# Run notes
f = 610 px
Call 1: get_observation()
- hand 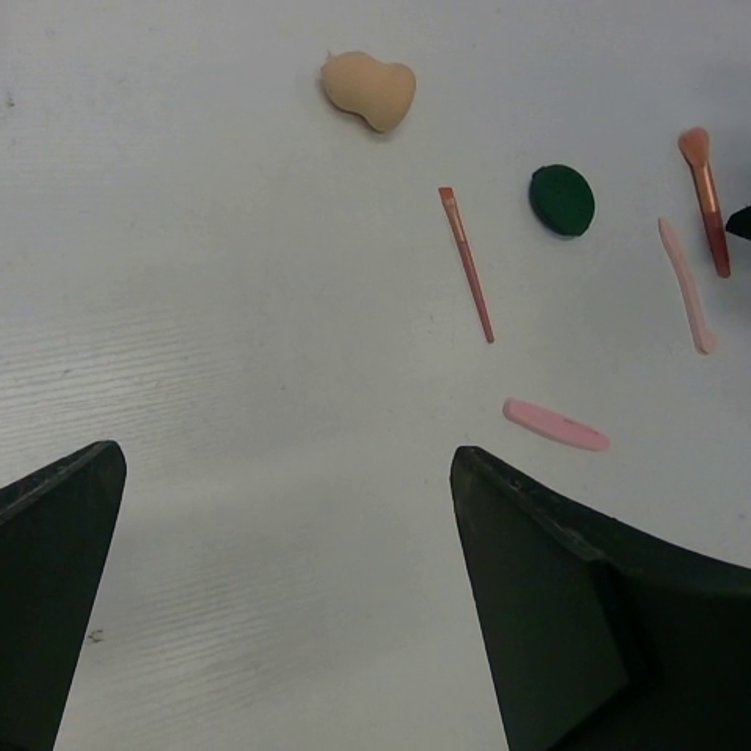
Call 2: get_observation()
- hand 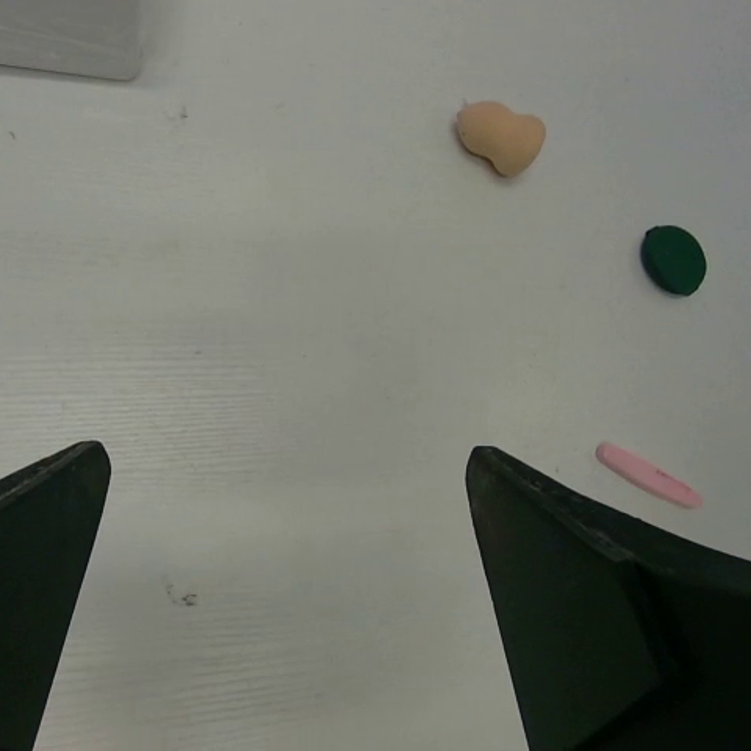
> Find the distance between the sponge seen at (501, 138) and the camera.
37.9 centimeters.
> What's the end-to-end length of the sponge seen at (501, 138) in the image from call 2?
5.6 centimeters.
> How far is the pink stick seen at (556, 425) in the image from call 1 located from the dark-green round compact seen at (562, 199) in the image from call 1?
15.3 centimeters.
